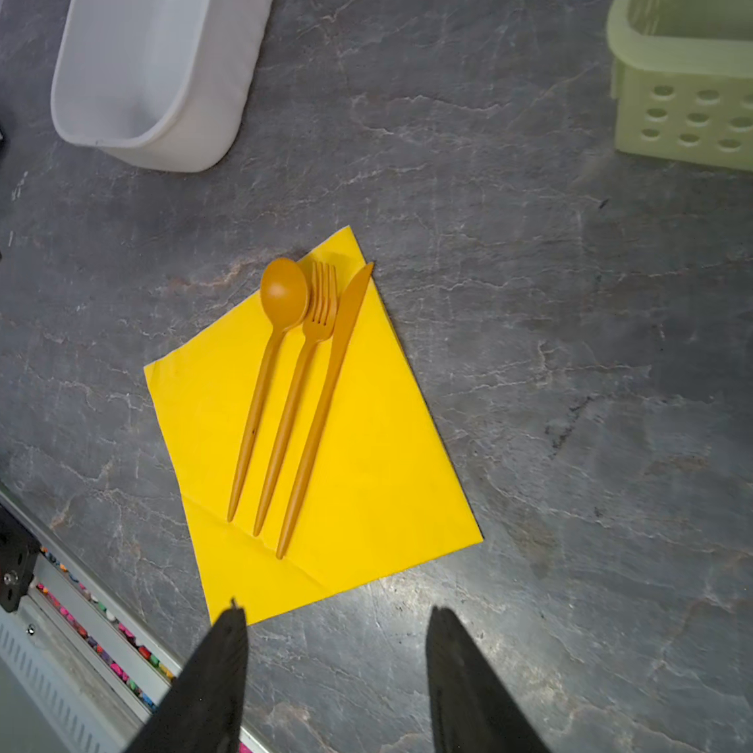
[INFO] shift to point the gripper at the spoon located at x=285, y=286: Left 2.9 cm, up 0.7 cm.
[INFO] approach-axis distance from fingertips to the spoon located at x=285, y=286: 22.7 cm.
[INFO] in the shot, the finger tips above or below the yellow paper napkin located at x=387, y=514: Below.
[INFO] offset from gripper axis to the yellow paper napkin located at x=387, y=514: Right 3.4 cm, down 9.9 cm.
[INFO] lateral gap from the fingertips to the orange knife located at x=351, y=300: Right 1.4 cm.
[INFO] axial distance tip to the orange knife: 21.6 cm.
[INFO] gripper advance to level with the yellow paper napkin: 14.1 cm.
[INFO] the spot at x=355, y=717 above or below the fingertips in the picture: Below.
